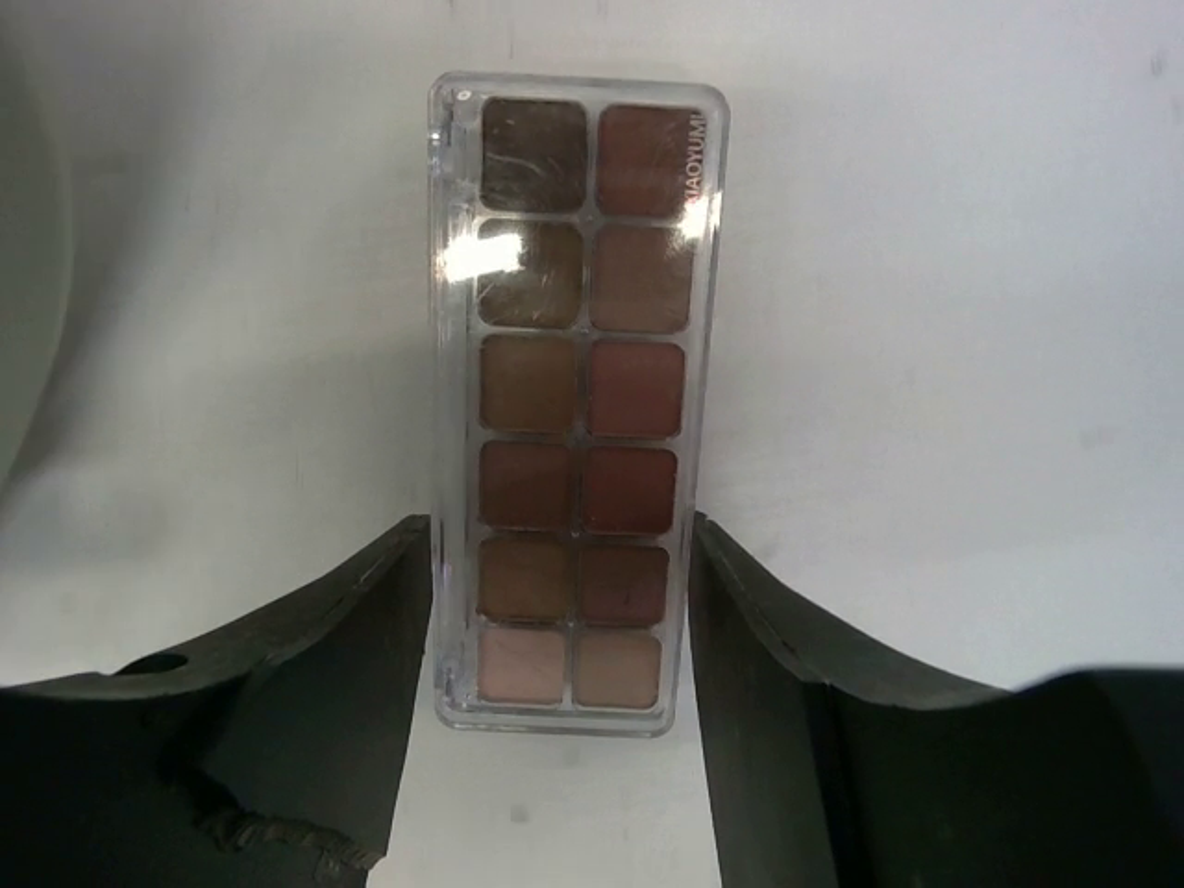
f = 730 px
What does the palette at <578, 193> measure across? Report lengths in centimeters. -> 5.2
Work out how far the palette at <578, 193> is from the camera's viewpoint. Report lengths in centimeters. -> 12.8
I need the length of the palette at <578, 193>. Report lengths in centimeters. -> 13.5
